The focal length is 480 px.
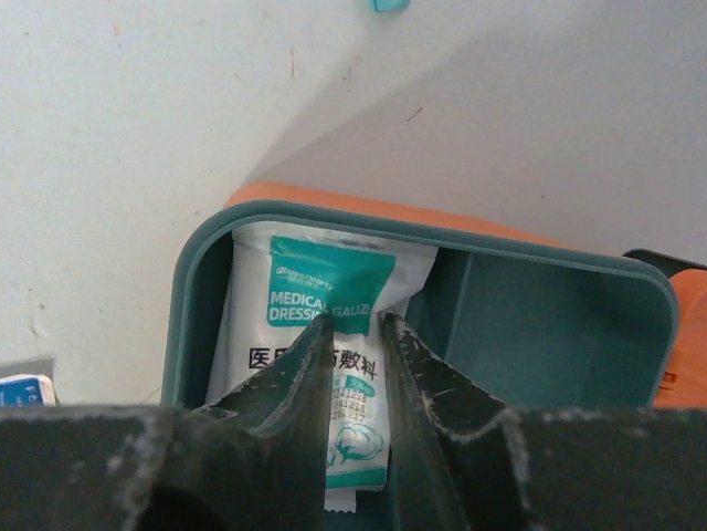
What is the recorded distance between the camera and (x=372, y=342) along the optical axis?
0.512 ft

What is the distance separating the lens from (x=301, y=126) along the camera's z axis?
240 millimetres

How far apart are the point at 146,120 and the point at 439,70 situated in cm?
14.8

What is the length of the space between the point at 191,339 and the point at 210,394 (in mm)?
29

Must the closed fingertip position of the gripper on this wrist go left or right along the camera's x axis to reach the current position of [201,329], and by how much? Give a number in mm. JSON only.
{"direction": "left", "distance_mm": 43}

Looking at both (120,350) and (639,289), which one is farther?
(120,350)

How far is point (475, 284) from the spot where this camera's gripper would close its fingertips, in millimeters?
41

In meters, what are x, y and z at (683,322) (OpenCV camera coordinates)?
(0.115, 0.020, 0.163)

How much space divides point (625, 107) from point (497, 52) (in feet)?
0.287

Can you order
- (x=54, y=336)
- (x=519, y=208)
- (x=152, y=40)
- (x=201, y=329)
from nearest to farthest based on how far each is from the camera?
(x=201, y=329), (x=152, y=40), (x=54, y=336), (x=519, y=208)

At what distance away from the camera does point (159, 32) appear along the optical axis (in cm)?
21.8

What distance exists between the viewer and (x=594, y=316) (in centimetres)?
17.4

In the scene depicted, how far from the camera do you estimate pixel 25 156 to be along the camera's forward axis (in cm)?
21.9

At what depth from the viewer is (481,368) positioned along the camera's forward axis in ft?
0.548

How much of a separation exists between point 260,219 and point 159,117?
0.460 ft

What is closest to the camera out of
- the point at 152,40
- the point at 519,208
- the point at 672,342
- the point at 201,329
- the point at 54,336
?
the point at 201,329

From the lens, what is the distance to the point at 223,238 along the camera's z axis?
0.124 metres

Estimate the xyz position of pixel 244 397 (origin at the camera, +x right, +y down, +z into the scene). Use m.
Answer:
(-0.019, 0.023, 0.082)

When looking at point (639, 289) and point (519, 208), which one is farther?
point (519, 208)

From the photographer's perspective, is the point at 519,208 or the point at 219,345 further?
the point at 519,208

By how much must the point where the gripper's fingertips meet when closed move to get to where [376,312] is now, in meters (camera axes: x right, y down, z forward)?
(0.006, -0.003, 0.002)

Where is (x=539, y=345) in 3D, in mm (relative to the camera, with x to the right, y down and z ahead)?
(68, 29, 172)

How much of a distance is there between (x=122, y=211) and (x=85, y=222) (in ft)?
0.058

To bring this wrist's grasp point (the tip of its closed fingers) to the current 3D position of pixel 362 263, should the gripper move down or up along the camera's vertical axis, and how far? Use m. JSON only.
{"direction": "up", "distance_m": 0.018}

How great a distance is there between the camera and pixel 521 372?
17.2 cm

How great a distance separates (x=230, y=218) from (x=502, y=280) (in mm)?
92

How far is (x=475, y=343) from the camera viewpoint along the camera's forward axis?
0.164m
